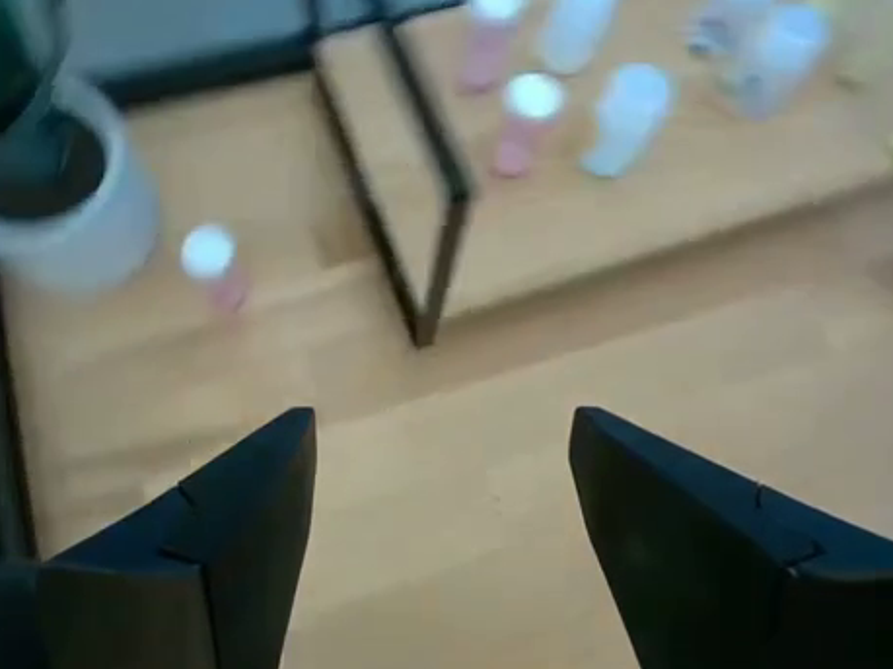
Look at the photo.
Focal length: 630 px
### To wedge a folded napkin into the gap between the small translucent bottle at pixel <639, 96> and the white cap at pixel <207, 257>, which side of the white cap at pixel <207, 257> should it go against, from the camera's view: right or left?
Right.

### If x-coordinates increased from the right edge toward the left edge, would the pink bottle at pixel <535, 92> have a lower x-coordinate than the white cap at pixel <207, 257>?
Yes.

